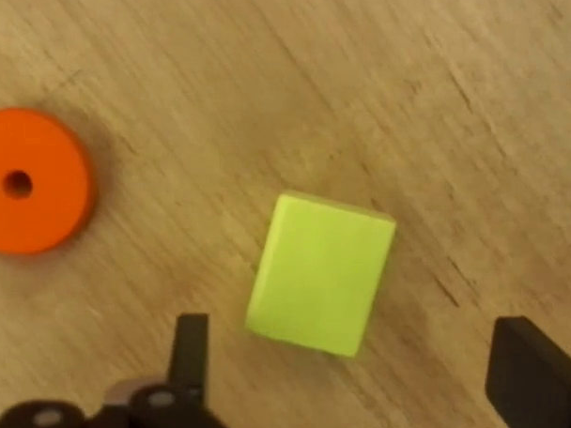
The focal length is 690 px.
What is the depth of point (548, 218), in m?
0.188
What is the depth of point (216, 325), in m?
0.192
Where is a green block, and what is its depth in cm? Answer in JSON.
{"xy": [327, 236], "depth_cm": 15.9}
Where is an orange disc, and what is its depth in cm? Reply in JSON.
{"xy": [22, 184], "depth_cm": 17.8}
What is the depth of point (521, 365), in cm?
14.9
